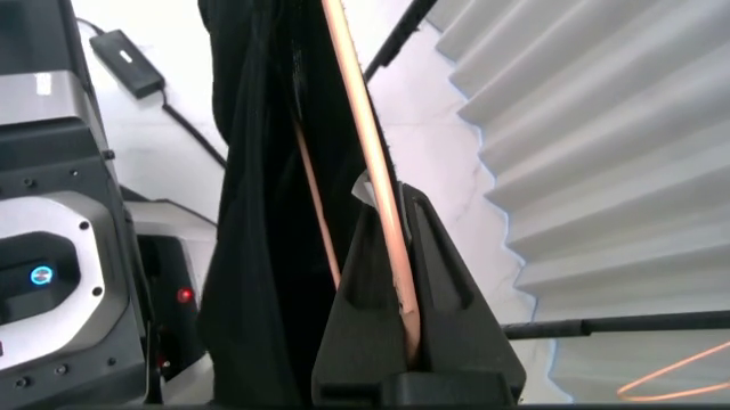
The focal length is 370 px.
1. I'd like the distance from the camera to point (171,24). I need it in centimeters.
In this image, the depth of point (171,24) is roughly 122.2 centimeters.
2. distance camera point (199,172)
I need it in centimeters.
From where the picture was taken, point (199,172) is about 111.6 centimeters away.
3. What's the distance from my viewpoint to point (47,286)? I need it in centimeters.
The estimated depth of point (47,286) from the camera is 31.9 centimeters.
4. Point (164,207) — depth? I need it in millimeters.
In camera coordinates, point (164,207) has a depth of 823 millimeters.
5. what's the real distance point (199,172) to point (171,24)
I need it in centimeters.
Taking depth into account, point (199,172) and point (171,24) are 53.2 centimeters apart.
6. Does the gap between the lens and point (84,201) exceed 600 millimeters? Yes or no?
No
